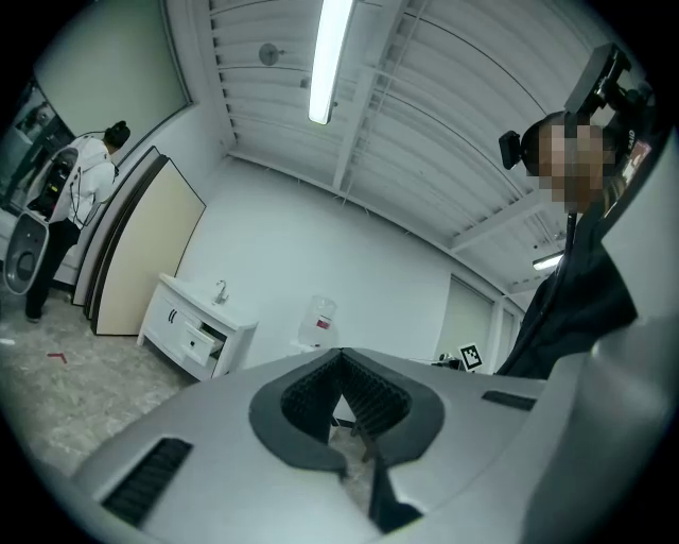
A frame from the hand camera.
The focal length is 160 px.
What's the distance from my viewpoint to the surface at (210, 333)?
1.13 m
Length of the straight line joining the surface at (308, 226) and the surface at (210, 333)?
1.59 m
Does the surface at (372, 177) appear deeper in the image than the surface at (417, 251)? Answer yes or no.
No
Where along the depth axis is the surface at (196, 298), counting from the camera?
1.18 m
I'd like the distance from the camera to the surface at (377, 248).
2.10 m
